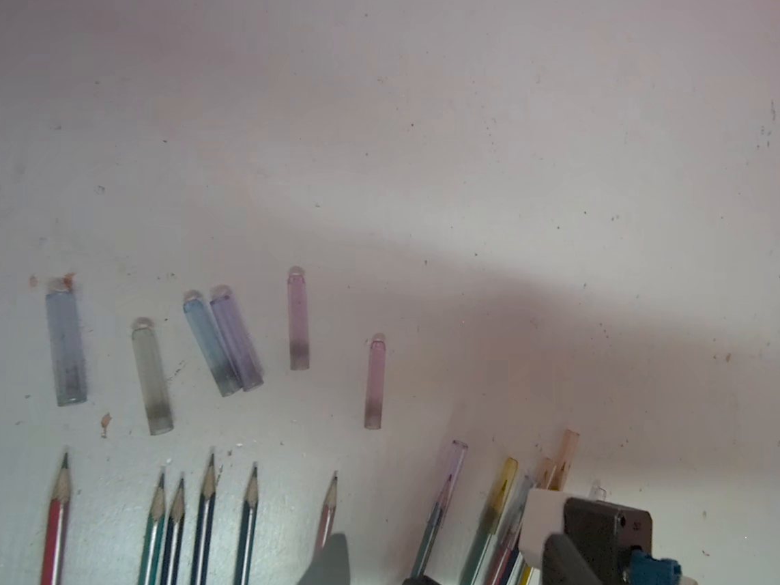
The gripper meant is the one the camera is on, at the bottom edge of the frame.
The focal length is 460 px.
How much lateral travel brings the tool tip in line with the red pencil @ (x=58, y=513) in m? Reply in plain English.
Around 0.172 m left.
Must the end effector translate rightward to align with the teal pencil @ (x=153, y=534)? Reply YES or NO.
NO
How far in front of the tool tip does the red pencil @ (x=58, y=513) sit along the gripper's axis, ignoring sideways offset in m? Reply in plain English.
That'd be 0.080 m.
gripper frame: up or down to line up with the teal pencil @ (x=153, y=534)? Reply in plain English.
It's down in the gripper's frame.
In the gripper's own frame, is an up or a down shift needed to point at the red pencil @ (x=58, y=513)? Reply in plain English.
Move down.
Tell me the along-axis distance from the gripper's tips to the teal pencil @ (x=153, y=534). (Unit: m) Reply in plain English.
Looks like 0.088 m.
